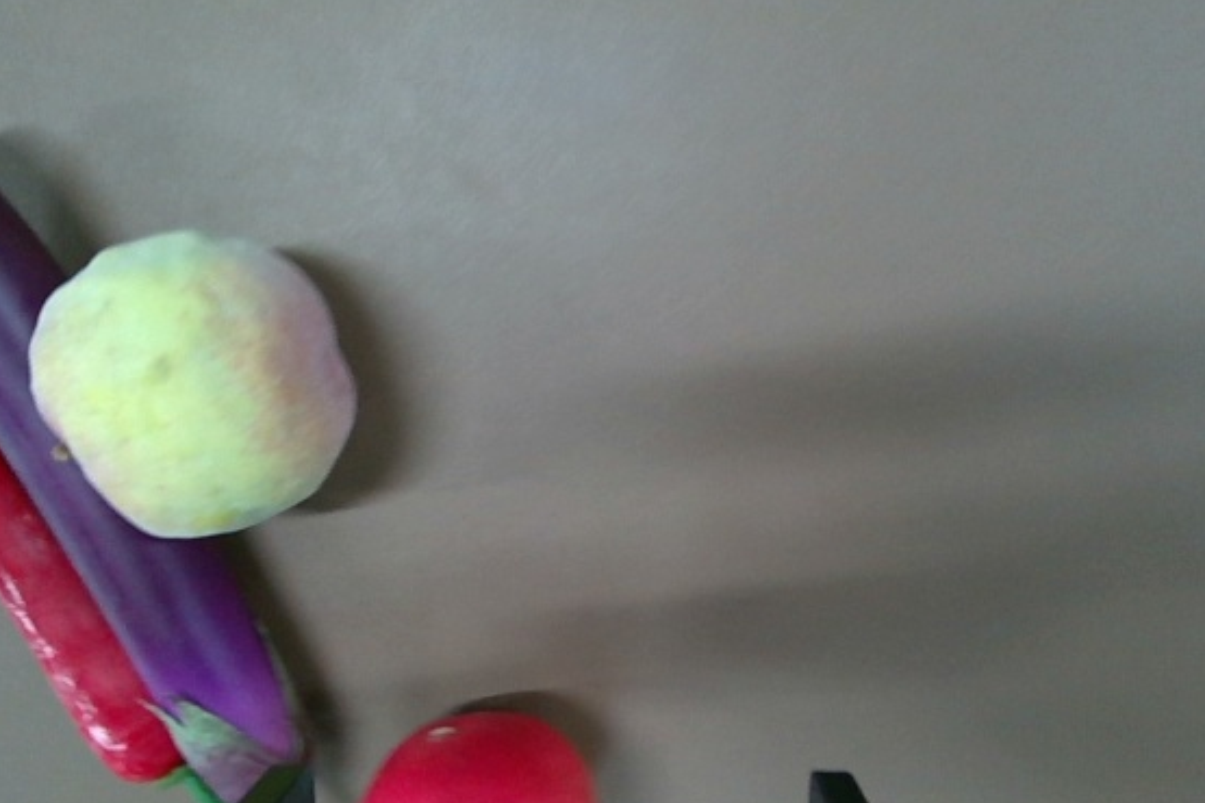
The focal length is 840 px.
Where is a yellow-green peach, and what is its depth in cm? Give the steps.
Pixel: (192, 383)
Edges: (126, 244), (264, 520)
Size in the image = √((264 - 126)² + (520 - 244)²) = 309 px
Actual size ≈ 7.4 cm
Distance = focal length × actual size / size in the image = 840 × 7.4 / 309 = 20.1 cm
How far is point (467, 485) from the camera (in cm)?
26.6
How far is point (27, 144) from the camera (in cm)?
25.1
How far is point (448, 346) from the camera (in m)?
0.256
